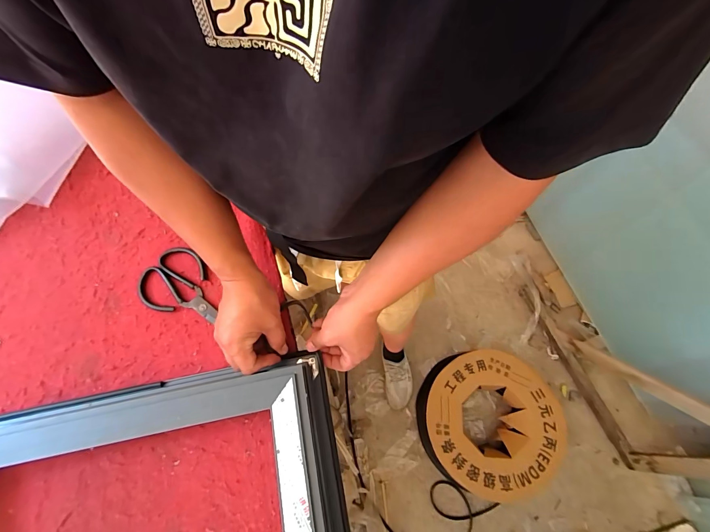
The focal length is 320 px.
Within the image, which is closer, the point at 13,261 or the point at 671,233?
the point at 13,261

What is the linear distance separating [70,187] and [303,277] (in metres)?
0.521

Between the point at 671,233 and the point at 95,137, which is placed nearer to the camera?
the point at 95,137

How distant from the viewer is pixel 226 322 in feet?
1.412

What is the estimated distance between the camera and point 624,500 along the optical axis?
3.660 feet

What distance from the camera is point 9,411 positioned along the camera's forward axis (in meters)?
0.489

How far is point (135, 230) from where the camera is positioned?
0.592 metres

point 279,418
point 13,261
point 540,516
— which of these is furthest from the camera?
point 540,516

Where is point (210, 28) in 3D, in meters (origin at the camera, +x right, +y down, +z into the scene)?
(-0.087, -0.142, 0.194)

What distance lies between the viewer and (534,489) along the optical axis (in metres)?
1.027

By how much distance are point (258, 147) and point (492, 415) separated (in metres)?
1.287

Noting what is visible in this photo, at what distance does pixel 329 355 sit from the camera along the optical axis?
20.11 inches

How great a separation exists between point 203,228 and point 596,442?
1500 mm

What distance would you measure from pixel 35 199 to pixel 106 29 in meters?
0.614

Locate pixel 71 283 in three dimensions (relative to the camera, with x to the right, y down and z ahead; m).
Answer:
(-0.490, 0.030, 0.559)

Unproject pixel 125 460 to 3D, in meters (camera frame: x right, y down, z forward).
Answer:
(-0.328, 0.278, 0.462)

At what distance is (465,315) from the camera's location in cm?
135.8

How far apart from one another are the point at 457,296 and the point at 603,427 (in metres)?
0.687

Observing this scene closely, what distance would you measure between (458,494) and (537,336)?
0.653 meters

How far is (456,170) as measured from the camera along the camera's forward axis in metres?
0.328

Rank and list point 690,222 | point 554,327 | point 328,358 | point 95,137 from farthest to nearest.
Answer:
1. point 554,327
2. point 690,222
3. point 328,358
4. point 95,137

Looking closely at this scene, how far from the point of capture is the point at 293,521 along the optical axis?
38.0 centimetres
